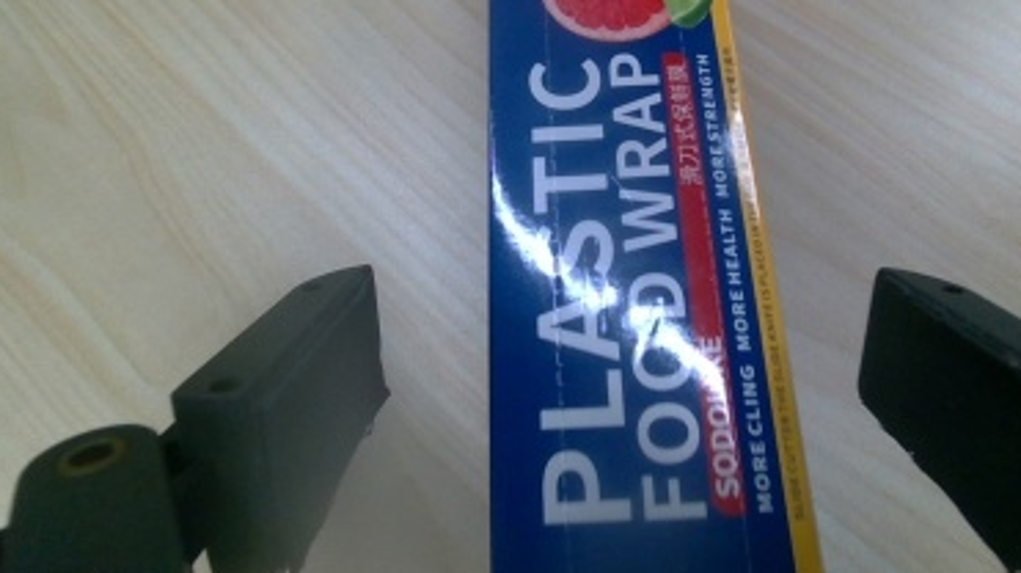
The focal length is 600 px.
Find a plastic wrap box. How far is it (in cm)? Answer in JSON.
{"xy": [631, 274], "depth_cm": 11.3}
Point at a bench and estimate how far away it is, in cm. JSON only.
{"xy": [191, 136], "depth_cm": 17.2}
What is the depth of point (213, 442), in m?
0.064
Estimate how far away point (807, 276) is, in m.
0.159
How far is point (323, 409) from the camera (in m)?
0.079
